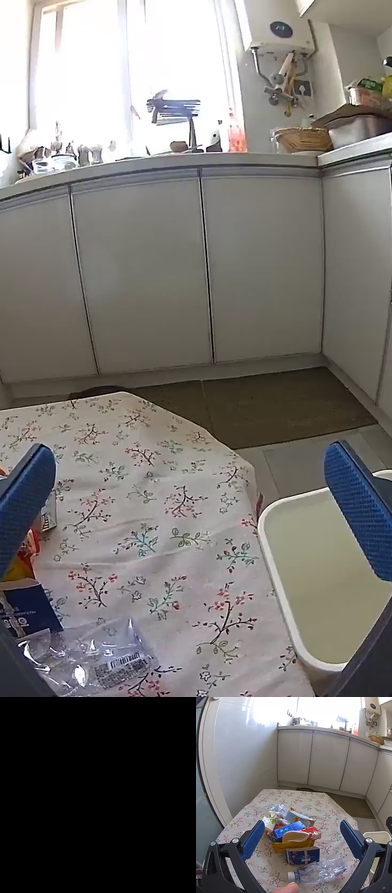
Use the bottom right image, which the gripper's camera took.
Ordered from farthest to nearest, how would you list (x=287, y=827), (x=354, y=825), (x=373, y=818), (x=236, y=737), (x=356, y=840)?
1. (x=373, y=818)
2. (x=236, y=737)
3. (x=354, y=825)
4. (x=287, y=827)
5. (x=356, y=840)

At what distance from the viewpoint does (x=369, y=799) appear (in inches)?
33.52

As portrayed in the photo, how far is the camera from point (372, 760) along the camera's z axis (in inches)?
28.75

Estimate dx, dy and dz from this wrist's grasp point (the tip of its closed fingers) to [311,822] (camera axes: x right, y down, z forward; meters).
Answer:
(0.055, 0.071, 0.212)

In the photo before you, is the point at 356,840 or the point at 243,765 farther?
the point at 243,765

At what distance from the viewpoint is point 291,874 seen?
18.5cm

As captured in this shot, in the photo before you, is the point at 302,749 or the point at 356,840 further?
the point at 302,749

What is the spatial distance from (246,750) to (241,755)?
6.1 centimetres

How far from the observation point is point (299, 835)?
0.234m

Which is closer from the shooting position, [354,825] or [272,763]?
[354,825]

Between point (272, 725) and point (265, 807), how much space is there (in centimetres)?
84.2

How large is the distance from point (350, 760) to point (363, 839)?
1040 millimetres

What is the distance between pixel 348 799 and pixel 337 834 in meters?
0.859

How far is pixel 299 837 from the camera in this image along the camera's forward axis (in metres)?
0.233

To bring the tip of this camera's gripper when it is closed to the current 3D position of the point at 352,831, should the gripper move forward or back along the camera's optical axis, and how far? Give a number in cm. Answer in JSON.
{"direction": "back", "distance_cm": 5.5}

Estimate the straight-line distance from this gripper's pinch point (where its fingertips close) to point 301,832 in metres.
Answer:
0.121

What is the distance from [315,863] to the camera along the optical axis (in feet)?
0.756

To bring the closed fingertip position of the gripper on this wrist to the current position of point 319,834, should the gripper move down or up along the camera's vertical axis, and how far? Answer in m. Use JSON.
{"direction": "down", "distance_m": 0.078}

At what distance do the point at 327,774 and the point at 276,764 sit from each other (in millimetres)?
620

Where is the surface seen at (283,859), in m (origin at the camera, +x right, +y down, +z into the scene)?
(-0.038, 0.214, 0.253)

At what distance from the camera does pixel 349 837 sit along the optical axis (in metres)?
0.076

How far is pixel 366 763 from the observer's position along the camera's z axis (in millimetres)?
775

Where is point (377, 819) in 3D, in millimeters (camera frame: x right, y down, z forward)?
(871, 265, 664)

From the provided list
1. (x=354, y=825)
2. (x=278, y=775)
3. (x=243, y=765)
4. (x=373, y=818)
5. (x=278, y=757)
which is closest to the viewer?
(x=354, y=825)

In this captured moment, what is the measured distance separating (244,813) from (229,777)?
0.254 meters

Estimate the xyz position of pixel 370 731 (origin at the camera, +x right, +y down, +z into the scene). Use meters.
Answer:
(1.238, -1.097, 0.873)

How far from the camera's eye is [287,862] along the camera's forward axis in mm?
240
